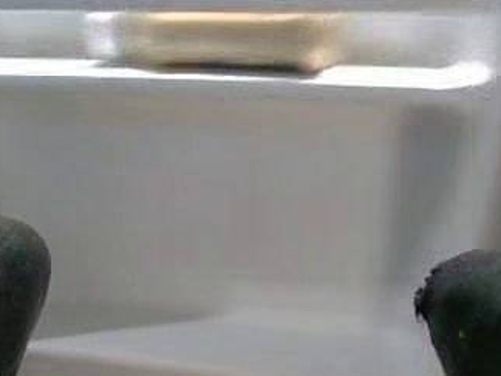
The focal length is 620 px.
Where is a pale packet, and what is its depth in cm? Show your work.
Pixel: (215, 39)
Opposite edges: (87, 43), (339, 43)
Apparent size = 339 - 87 = 252 px
Real size ≈ 14.6 cm
Depth = focal length × real size / apparent size = 620 × 14.6 / 252 = 35.9 cm
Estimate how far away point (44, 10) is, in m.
0.357
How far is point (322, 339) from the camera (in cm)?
45.8
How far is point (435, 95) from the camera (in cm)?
32.4
